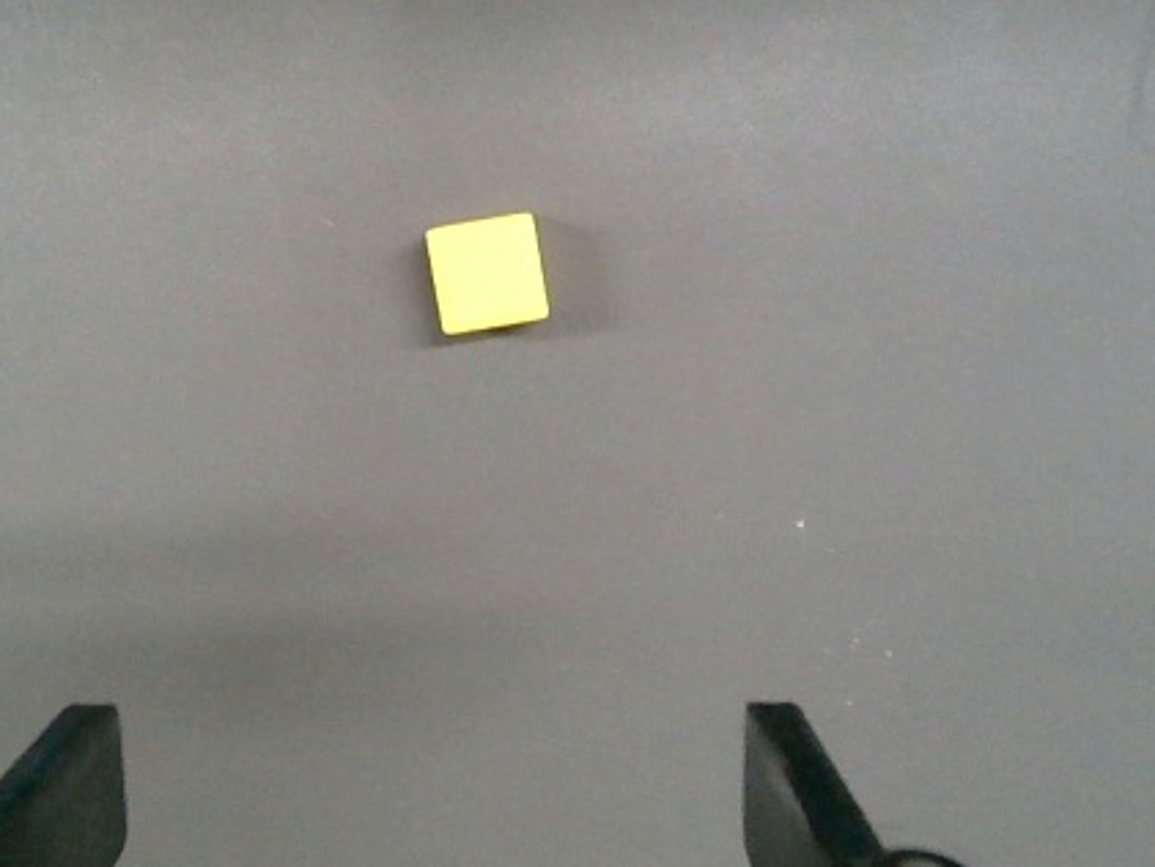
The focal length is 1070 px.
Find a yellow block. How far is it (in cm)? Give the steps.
Position in the image: (489, 281)
Endpoints: (478, 219), (496, 328)
Size in the image = sqrt((496 - 478)^2 + (328 - 219)^2) = 110 px
True size ≈ 5.1 cm
Distance = focal length * true size / size in the image = 1070 * 5.1 / 110 = 49.6 cm
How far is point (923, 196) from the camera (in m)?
0.534
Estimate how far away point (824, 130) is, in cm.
53.1
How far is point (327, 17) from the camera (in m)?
0.532
